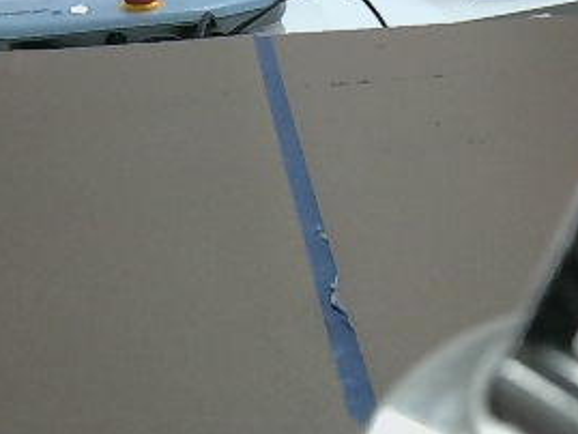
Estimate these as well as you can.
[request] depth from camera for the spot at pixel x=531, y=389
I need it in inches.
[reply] 6.1
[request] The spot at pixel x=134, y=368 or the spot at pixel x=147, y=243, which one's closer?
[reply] spot at pixel x=134, y=368
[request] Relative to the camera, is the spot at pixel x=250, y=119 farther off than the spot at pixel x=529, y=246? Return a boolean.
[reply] True
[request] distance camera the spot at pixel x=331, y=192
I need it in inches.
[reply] 17.6
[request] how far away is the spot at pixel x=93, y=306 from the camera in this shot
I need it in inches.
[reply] 15.0
